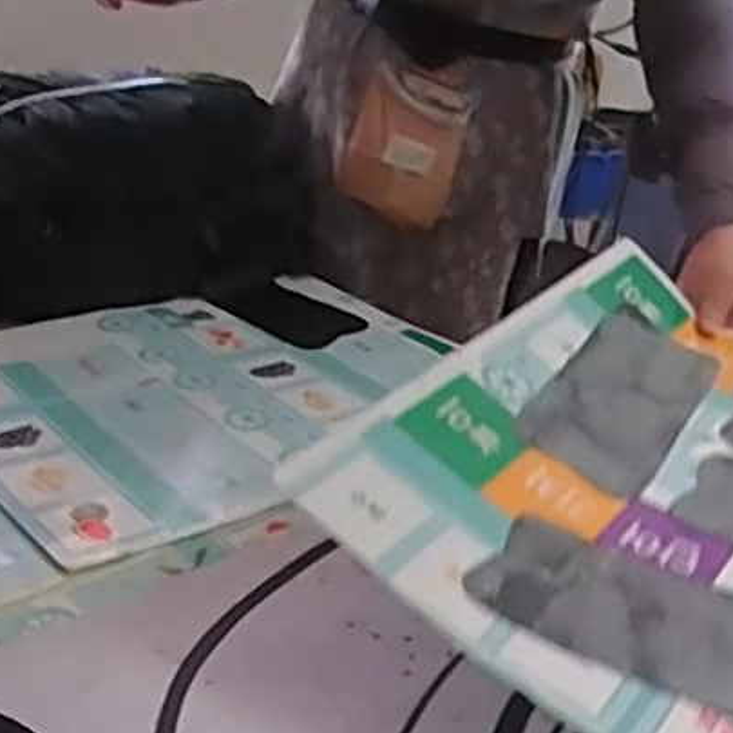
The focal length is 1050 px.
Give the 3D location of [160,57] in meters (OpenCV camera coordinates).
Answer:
(-0.225, -0.336, 1.161)

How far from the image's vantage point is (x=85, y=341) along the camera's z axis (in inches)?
40.92

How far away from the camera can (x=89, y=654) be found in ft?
2.102

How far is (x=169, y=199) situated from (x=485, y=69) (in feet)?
1.182

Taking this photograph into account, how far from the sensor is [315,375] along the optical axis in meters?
0.991

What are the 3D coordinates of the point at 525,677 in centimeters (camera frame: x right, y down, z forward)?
(8.3, 16.1, 54.0)

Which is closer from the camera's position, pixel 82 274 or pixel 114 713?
pixel 114 713

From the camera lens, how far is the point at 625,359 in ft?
2.668

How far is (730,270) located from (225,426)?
0.450m

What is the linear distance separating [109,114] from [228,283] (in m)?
0.263

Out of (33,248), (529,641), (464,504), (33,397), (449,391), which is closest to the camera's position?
(529,641)

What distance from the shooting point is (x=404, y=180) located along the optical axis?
1175 millimetres

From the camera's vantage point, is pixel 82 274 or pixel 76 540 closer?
pixel 76 540

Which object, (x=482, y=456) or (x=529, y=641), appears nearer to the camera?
(x=529, y=641)

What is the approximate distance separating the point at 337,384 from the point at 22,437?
0.287m

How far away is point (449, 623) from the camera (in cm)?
55.9

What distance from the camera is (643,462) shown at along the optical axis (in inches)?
27.94

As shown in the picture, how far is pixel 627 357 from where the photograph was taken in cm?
81.6

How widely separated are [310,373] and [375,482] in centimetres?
37.7

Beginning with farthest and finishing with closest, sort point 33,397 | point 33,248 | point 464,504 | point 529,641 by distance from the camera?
point 33,248 > point 33,397 > point 464,504 > point 529,641

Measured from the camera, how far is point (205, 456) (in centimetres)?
87.6

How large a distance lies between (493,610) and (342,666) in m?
0.117

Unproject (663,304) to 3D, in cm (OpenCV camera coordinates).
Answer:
(25.0, -5.1, 89.8)
